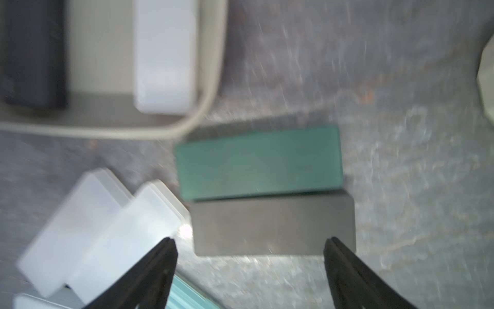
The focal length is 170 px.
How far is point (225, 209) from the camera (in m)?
0.20
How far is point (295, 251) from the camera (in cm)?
19.9
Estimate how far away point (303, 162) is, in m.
0.19
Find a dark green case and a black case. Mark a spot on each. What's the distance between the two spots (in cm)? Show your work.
Dark green case: at (260, 160), depth ≈ 19.5 cm
Black case: at (272, 224), depth ≈ 20.0 cm
Offset across the image ≈ 7.0 cm
Depth offset = 20.0 - 19.5 = 0.5 cm
Straight-line distance = √(offset across the image² + depth offset²) = √(7.0² + 0.5²) = 7.0 cm
